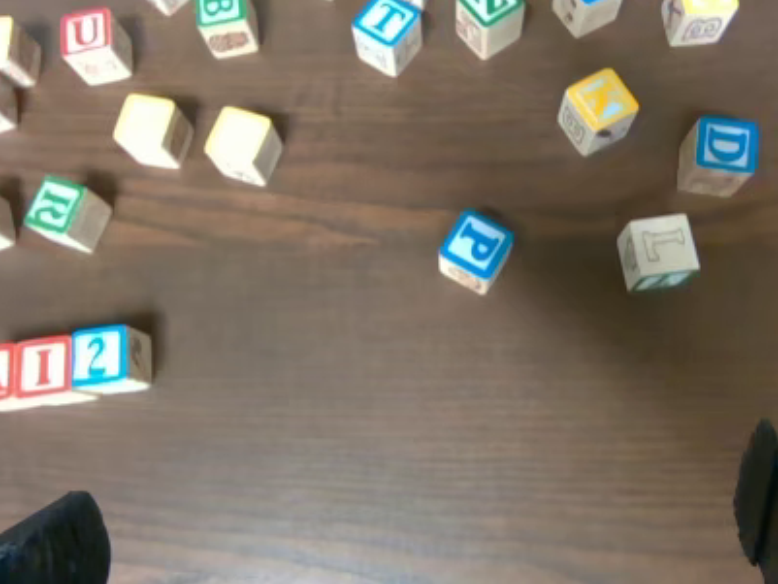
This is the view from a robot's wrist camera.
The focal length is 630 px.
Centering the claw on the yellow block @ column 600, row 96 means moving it ten centimetres right and three centimetres up.
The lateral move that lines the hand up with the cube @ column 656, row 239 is thirteen centimetres right.
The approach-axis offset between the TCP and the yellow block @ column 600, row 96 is twenty-nine centimetres.
